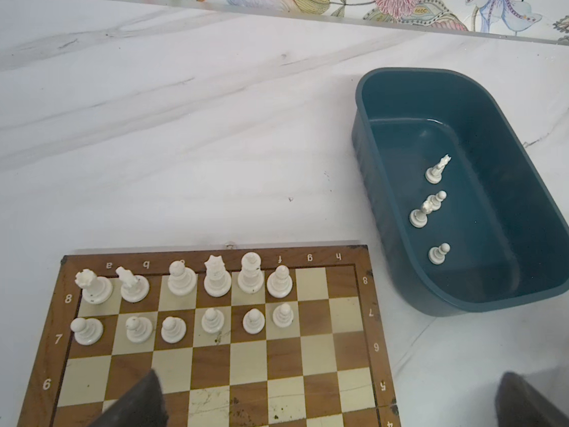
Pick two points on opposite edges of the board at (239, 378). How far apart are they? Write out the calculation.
Actual span: about 23.9 cm
Endpoints: (30, 378), (391, 378)
Span in the image = 391 - 30 = 361 px
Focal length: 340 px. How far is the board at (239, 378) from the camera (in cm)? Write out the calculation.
Distance = focal length * actual span / span in the image = 340 * 23.9 / 361 = 22.5 cm
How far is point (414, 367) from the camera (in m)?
0.282
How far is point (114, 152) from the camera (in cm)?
32.0
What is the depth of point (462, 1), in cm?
57.5
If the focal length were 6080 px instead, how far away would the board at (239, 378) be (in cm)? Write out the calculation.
Distance = focal length * actual span / span in the image = 6080 * 23.9 / 361 = 402.5 cm
